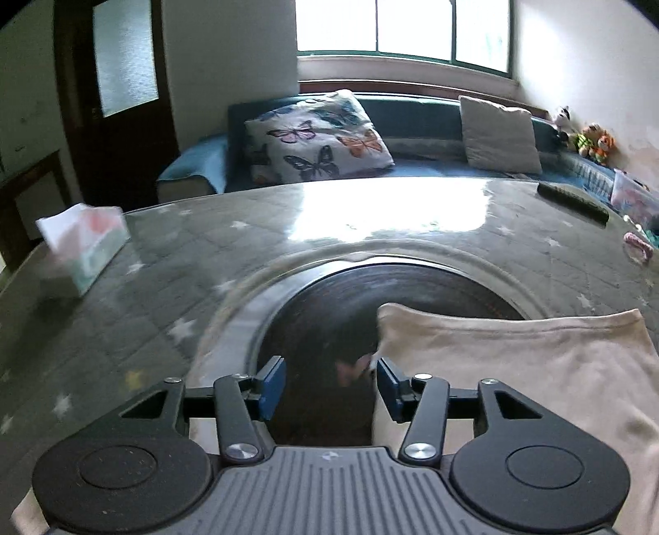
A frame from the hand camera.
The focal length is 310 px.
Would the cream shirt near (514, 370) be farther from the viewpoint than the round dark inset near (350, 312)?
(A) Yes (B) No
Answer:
B
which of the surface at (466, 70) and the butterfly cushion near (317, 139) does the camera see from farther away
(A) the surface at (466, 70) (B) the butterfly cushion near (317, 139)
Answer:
A
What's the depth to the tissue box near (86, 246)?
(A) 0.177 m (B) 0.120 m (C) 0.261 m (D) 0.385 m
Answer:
C
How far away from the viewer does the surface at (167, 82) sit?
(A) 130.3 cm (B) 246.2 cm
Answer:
A
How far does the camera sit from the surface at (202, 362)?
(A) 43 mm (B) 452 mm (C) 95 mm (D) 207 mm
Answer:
D
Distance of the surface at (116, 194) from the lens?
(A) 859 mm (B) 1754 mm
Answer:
B
